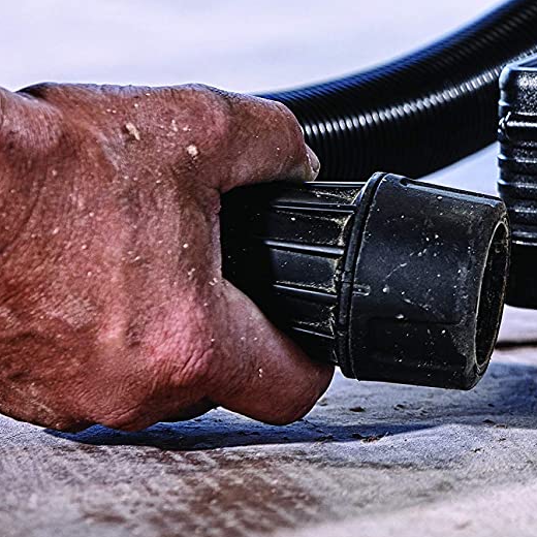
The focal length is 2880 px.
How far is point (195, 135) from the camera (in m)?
0.923
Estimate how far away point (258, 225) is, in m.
0.942
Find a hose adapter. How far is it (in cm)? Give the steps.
Pixel: (373, 274)
Edge pixels: (221, 227), (503, 308)
Apparent size = √((503 − 221)² + (308 − 227)²) = 293 px
Physical size ≈ 9.6 cm
Depth = focal length × physical size ÷ apparent size = 2880 × 9.6 ÷ 293 = 94.4 cm
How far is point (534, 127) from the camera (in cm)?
99.8
